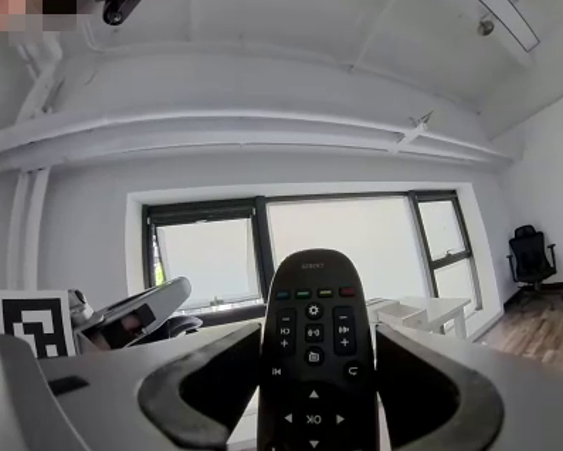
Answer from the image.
the point at 416,295 camera depth = 1.9 m
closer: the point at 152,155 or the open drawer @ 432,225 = not found
greater camera distance (the point at 421,186, the black remote control @ 315,390) = the point at 421,186
